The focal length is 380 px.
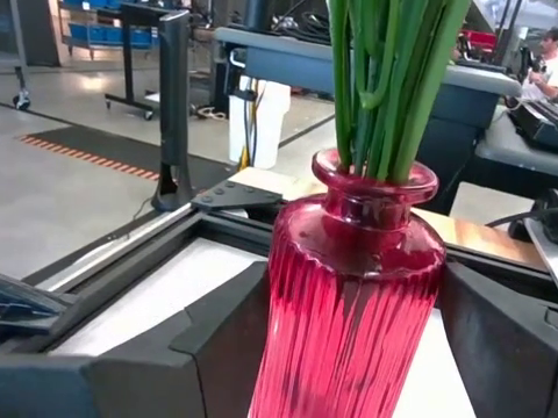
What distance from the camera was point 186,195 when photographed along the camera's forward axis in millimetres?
2169

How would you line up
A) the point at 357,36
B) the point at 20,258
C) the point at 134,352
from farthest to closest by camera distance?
the point at 20,258, the point at 357,36, the point at 134,352

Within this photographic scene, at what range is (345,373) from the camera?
0.339 ft

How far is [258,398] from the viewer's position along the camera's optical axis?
0.395 feet

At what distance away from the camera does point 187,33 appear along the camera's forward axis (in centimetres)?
182.8

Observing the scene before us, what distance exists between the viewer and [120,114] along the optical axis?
11.736 feet

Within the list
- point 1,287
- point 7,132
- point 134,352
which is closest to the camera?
point 134,352

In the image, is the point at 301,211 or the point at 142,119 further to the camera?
the point at 142,119

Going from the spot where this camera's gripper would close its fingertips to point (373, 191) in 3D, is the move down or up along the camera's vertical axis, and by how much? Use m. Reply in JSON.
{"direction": "up", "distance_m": 0.025}

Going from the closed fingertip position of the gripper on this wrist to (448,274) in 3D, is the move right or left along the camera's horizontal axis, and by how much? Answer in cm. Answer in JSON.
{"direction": "right", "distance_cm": 2.2}

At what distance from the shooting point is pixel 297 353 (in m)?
0.106

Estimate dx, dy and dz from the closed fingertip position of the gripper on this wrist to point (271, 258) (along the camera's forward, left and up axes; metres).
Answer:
(0.005, 0.024, 0.005)

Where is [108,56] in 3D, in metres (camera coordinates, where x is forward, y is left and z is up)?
(5.617, 2.400, 2.171)

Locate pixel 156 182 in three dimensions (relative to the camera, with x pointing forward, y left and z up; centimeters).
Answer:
(240.4, 74.5, 16.0)

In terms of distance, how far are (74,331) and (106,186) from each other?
2.260 meters

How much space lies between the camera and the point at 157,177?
8.123 ft

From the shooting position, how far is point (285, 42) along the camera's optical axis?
56.6 cm

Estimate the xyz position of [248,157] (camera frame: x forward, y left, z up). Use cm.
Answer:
(80.8, 6.3, 10.9)

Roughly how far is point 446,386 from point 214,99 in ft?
13.295

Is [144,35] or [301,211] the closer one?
[301,211]

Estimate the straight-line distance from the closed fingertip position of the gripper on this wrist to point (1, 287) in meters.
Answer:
0.172

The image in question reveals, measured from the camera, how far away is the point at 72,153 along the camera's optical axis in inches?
104.22

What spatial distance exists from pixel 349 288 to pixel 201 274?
0.612 ft

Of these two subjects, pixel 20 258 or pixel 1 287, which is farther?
pixel 20 258

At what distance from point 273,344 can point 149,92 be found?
4303mm

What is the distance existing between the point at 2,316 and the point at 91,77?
5342 millimetres

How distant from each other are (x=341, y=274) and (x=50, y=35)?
548.4cm
